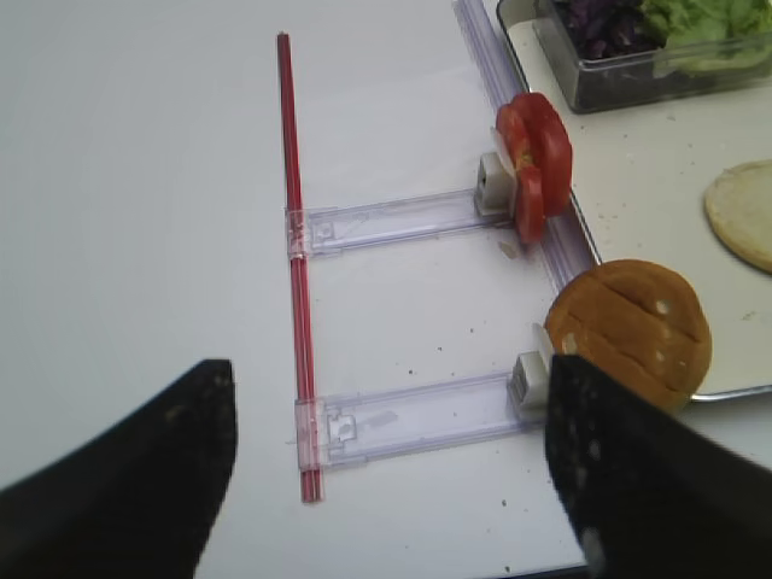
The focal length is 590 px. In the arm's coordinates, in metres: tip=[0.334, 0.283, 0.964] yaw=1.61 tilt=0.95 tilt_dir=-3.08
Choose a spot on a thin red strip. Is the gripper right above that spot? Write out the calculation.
Thin red strip: pixel (298, 268)
Spot straight below the gripper: (404, 546)
Gap right in the image ≈ -0.065 m
Gap up in the image ≈ 0.169 m
Image right, in the arm's axes = (cos(yaw), sin(yaw)) = (cos(1.61), sin(1.61)) = (-0.039, 0.999)
Image up, in the arm's axes = (-sin(yaw), cos(yaw)) = (-0.999, -0.039)
Move = gap right × image right + gap up × image up = -0.065 × (-0.039, 0.999) + 0.169 × (-0.999, -0.039) = (-0.166, -0.072) m
Goal = tip + move = (0.334, 0.283) + (-0.166, -0.072) = (0.168, 0.211) m
Length of the move = √((-0.166)² + (-0.072)²) = 0.181 m
Lined up (within 0.02 m)? 0.181 ≥ 0.02, so no
